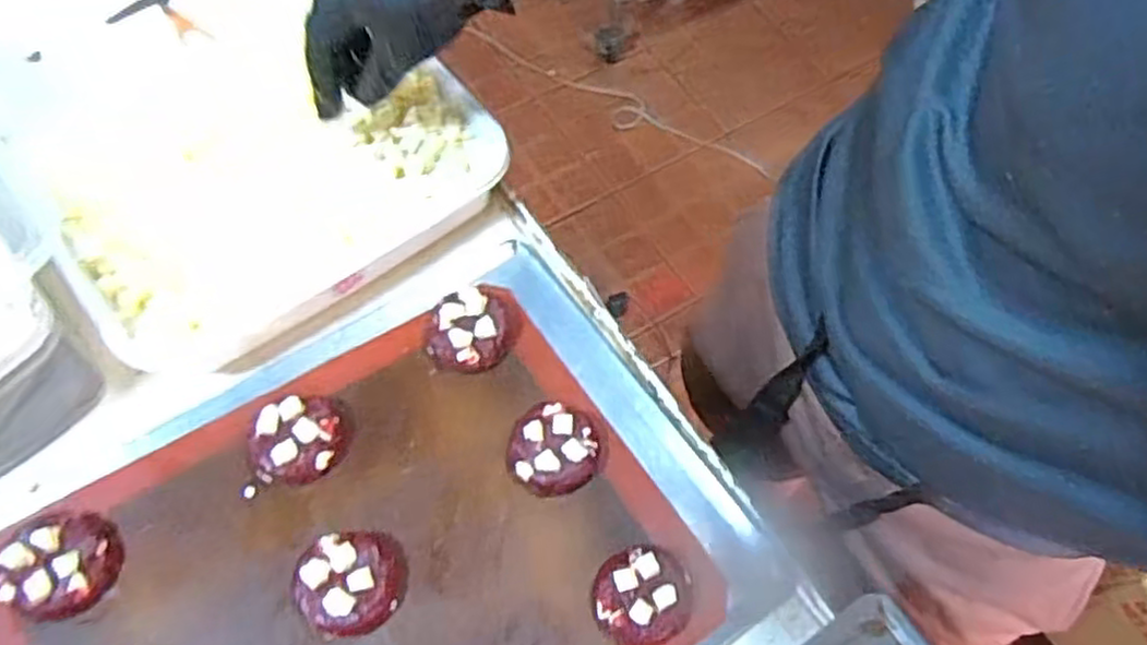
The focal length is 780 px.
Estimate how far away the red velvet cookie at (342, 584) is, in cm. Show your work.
Edges: (292, 584), (406, 584)
Actual span ≈ 7.0 cm
Span in the image = 406 - 292 = 114 px
Distance from the camera = focal length * actual span / span in the image = 780 * 7.0 / 114 = 47.9 cm
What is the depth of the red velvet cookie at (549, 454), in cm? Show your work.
Edges: (506, 450), (603, 450)
Actual span ≈ 6.5 cm
Span in the image = 603 - 506 = 97 px
Distance from the camera = focal length * actual span / span in the image = 780 * 6.5 / 97 = 52.3 cm
